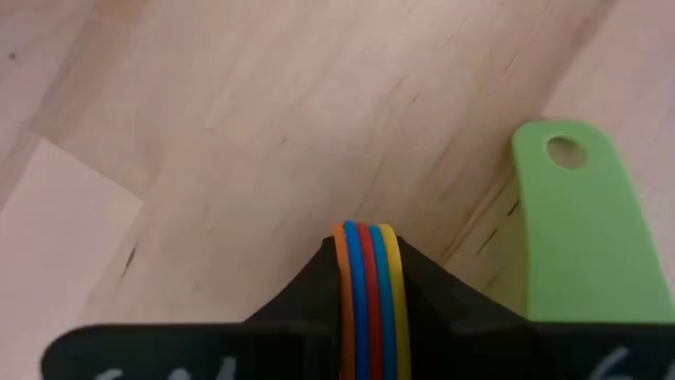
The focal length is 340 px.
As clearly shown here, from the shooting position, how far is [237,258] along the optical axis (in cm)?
10.0

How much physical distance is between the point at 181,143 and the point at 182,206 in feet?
0.060

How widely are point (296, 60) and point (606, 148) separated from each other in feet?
0.268

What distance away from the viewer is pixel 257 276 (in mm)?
100

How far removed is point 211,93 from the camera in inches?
3.79

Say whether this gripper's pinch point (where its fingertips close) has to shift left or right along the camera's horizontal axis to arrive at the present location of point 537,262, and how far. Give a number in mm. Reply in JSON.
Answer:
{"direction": "right", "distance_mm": 38}

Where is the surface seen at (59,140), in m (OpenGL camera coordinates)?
(-0.080, 0.015, -0.099)

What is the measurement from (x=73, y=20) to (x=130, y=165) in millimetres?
43

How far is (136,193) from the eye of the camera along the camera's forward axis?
10.0 centimetres

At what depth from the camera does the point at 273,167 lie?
0.097 meters

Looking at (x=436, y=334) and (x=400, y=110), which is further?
(x=400, y=110)

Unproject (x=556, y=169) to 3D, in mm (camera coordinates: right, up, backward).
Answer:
(56, 5, -85)

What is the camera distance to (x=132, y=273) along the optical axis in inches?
4.02

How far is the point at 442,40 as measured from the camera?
0.092 m

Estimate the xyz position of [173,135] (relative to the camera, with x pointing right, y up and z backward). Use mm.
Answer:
(-46, 16, -98)

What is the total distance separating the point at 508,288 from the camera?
0.093 metres

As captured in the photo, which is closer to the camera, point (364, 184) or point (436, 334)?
point (436, 334)

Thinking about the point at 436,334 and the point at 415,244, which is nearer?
the point at 436,334

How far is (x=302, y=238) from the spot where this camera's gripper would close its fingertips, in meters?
0.023

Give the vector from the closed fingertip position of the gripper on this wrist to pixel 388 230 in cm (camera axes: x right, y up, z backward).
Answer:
(0.4, 0.8, 2.0)

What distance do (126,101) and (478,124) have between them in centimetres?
10.0

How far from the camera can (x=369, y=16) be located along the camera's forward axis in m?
0.092
